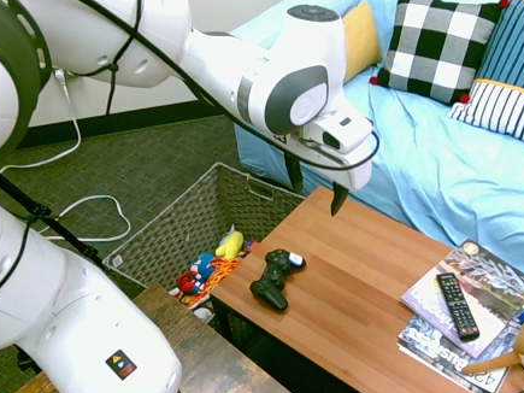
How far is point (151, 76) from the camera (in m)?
0.394
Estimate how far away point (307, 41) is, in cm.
58.0
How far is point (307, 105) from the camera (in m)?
0.589
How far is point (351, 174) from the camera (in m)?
0.710
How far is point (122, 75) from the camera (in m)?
0.381
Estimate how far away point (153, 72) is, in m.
0.391
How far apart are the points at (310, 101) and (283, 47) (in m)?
0.072
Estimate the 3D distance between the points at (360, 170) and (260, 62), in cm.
22.1
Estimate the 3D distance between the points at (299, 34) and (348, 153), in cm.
18.2
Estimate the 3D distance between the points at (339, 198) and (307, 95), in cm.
24.5
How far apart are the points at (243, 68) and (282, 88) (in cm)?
6.2
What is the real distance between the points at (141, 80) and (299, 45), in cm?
24.3
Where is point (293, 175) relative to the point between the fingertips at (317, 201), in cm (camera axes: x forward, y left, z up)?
-1.6, 4.3, 4.7
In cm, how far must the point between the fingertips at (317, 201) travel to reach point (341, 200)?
6.6
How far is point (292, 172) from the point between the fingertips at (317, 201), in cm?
7.0
